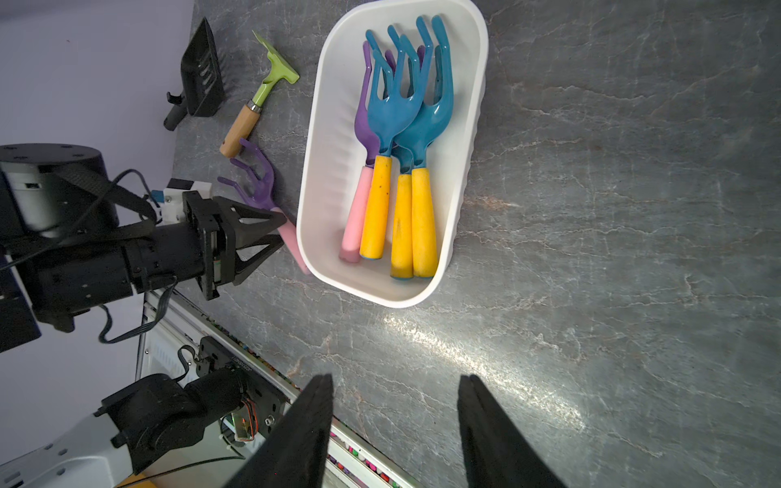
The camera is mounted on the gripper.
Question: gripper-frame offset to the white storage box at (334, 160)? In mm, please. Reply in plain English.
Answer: 66 millimetres left, 24 millimetres up and 245 millimetres forward, gripper frame.

